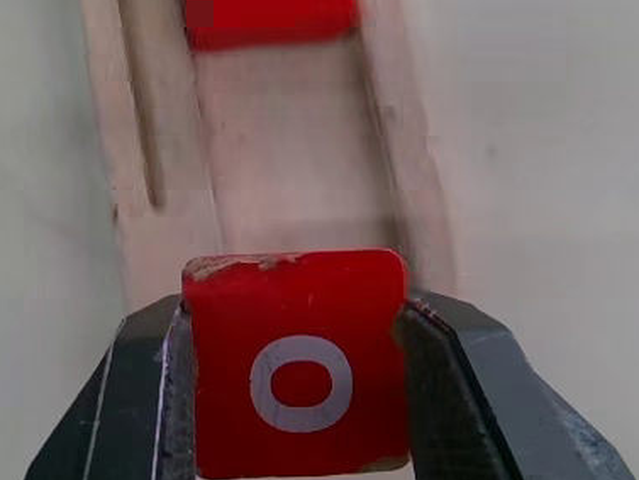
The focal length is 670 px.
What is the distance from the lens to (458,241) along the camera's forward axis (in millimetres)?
136

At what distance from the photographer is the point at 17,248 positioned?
0.400ft

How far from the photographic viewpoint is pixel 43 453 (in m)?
0.062

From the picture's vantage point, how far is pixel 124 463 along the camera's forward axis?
6.1 centimetres

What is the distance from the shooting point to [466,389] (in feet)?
0.234

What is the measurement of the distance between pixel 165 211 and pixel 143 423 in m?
0.066

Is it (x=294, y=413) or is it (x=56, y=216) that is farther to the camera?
(x=56, y=216)

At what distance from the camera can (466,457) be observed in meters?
0.070

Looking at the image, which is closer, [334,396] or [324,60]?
[334,396]

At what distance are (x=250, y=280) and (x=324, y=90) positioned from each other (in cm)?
5.6

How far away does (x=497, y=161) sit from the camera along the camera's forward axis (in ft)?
0.462

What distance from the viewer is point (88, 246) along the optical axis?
0.124m

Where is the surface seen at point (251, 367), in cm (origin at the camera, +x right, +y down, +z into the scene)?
(-1.0, 1.9, 9.6)

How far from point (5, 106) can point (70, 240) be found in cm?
3.1

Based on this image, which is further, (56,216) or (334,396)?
(56,216)

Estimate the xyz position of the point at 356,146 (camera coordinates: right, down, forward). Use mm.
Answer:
(7, -19, 136)

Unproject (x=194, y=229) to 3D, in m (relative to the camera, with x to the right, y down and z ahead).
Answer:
(-0.024, -0.002, 0.125)

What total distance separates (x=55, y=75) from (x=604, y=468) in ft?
0.381

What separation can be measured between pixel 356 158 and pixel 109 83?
0.051m

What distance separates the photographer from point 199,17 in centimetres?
12.8

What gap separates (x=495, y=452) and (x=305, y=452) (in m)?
0.039
